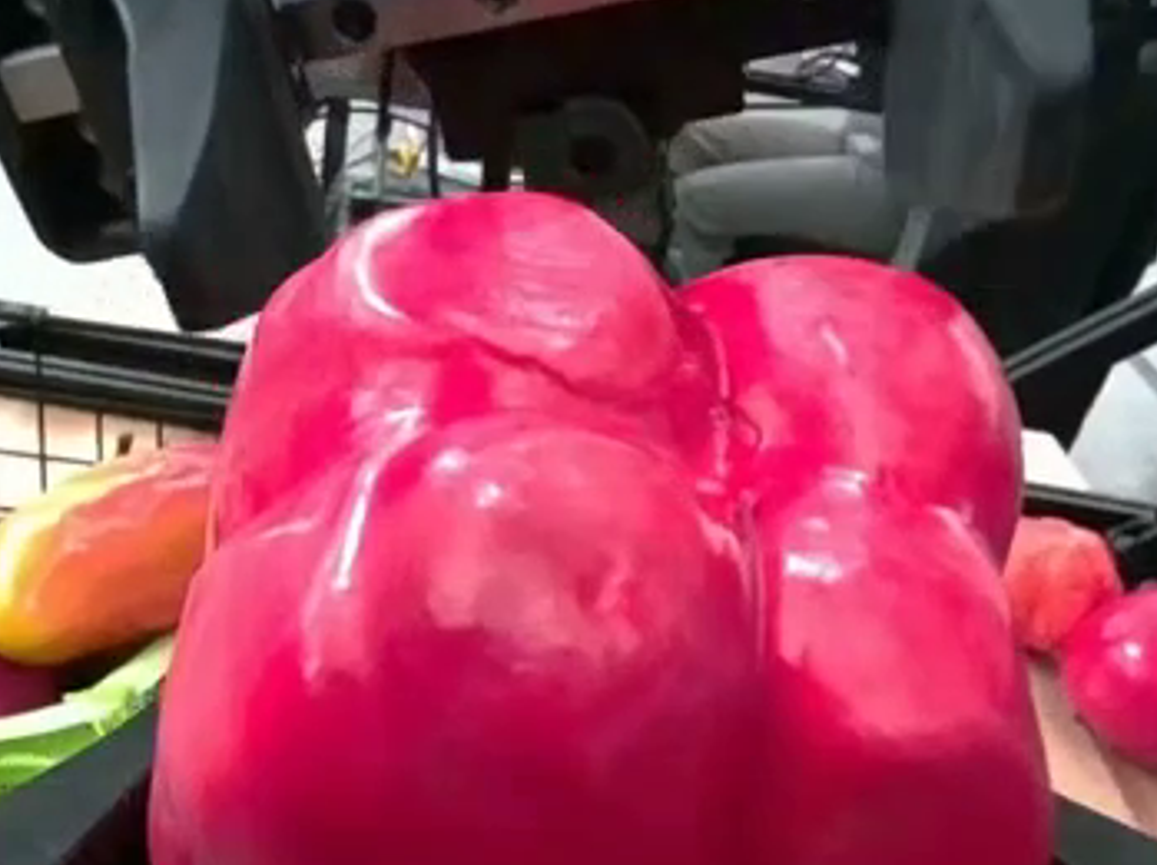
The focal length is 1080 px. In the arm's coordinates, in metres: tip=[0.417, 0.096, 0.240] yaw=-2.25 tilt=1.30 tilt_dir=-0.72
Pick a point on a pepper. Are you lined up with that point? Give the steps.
Pepper: pixel (605, 780)
Spot straight below the gripper: (536, 758)
Error right in the picture ≈ -0.003 m
Error up in the picture ≈ -0.033 m
Picture right, in the arm's axes = (cos(yaw), sin(yaw)) = (cos(-2.25), sin(-2.25)) = (-0.628, -0.778)
Picture up, in the arm's axes = (-sin(yaw), cos(yaw)) = (0.778, -0.628)
Move = error right * picture right + error up * picture up = -0.003 * (-0.628, -0.778) + (-0.033) * (0.778, -0.628) = (-0.024, 0.023) m
Target = tip + move = (0.417, 0.096) + (-0.024, 0.023) = (0.393, 0.119) m
Distance to move = sqrt((-0.024)^2 + 0.023^2) = 0.033 m
Lined up (within 0.02 m)? 0.033 >= 0.02, so no
